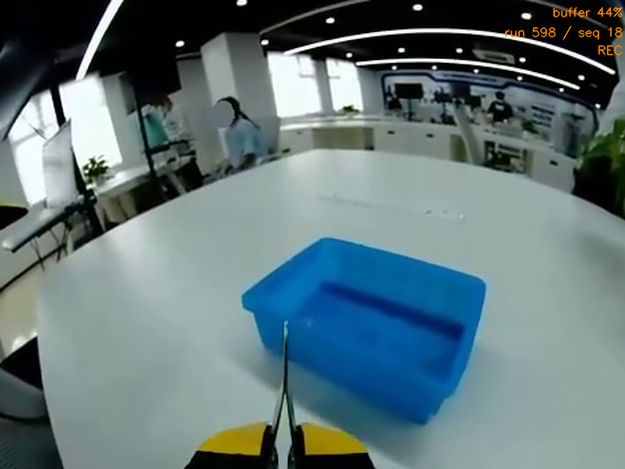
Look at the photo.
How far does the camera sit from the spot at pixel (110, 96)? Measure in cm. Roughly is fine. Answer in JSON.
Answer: {"estimate_cm": 315}
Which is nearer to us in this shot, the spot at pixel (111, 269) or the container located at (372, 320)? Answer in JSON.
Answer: {"estimate": "container located at (372, 320)"}
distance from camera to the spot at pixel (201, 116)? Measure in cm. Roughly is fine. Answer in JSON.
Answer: {"estimate_cm": 421}
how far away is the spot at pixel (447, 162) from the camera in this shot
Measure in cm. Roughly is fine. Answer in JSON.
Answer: {"estimate_cm": 86}
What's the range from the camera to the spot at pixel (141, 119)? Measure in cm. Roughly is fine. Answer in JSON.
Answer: {"estimate_cm": 144}
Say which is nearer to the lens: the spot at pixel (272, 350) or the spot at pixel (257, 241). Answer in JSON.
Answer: {"estimate": "spot at pixel (272, 350)"}
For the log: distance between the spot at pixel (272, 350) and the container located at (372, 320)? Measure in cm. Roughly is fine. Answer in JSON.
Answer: {"estimate_cm": 9}
